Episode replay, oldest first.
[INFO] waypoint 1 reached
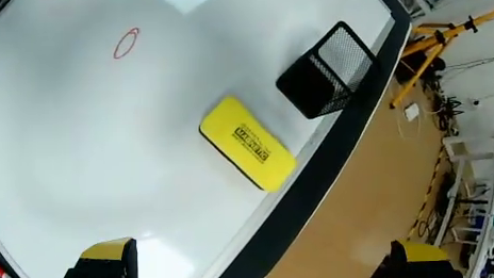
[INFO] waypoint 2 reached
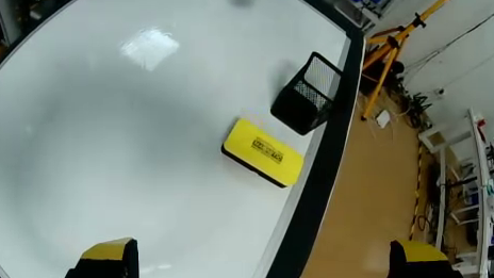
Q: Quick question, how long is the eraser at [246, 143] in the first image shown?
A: Probably 11.2 cm.
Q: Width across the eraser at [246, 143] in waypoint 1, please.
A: Around 5.1 cm across.
